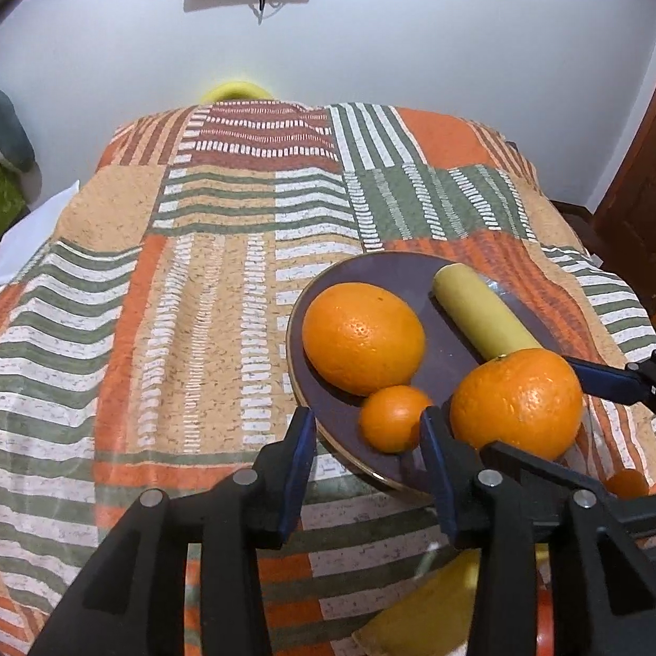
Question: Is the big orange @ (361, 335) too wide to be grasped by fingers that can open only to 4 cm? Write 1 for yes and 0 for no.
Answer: 1

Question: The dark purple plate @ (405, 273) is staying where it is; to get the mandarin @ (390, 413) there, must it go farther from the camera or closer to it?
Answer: farther

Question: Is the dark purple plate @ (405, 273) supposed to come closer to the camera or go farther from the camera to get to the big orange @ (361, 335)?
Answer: closer

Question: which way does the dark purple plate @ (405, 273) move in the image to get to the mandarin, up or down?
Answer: down

